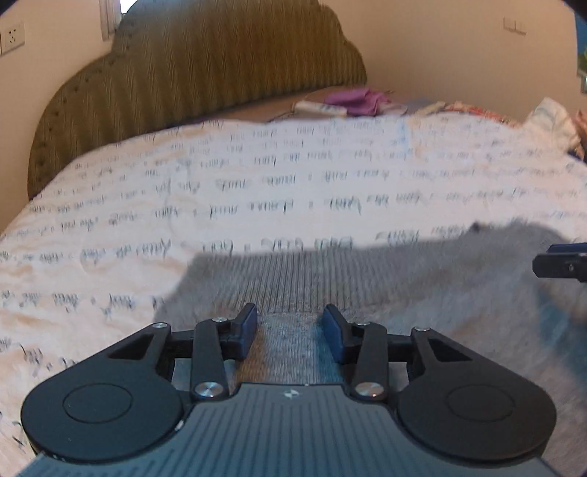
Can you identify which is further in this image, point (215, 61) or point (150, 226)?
point (215, 61)

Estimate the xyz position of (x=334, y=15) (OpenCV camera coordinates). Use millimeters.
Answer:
(281, -1433, 1223)

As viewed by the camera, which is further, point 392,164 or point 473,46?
point 473,46

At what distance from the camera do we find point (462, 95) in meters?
1.39

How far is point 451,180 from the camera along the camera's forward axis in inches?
12.94

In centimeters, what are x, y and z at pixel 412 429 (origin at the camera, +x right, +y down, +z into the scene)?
(2.6, 3.9, 4.4)

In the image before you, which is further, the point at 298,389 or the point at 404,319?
the point at 404,319

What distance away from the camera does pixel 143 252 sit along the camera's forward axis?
236mm

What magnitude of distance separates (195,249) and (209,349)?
0.17 m

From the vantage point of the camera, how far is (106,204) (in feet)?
1.05

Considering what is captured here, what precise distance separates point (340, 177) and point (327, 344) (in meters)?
0.24

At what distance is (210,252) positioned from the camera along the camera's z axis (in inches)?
9.02

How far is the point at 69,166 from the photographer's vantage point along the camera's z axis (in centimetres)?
47.4

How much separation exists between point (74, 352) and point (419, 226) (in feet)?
1.05

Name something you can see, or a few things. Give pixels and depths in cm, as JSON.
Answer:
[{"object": "green headboard", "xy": [199, 72], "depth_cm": 81.0}, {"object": "grey knit garment", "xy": [367, 285], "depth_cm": 18.1}]

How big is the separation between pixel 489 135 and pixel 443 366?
0.66 metres

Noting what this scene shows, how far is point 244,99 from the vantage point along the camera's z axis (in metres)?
1.03

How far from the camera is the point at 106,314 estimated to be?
17.6 cm
